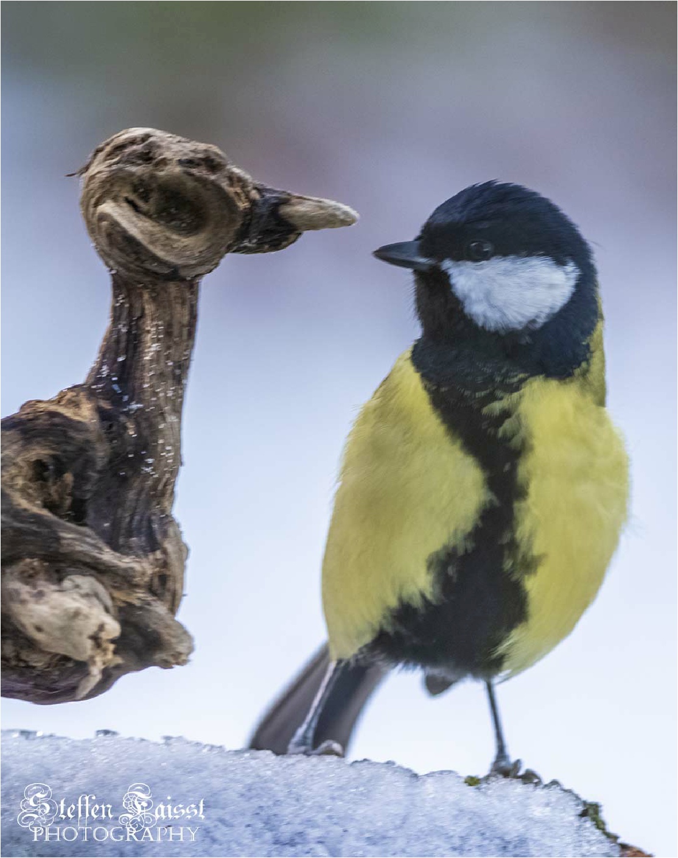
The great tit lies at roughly 19.8 cm from the camera.
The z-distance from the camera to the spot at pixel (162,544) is 19.2 cm.
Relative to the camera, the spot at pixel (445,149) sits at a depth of 21.6 cm.
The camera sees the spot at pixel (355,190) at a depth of 21.4 cm.
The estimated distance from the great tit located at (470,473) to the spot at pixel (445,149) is 5.7 cm.
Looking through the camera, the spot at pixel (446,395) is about 19.9 cm away.
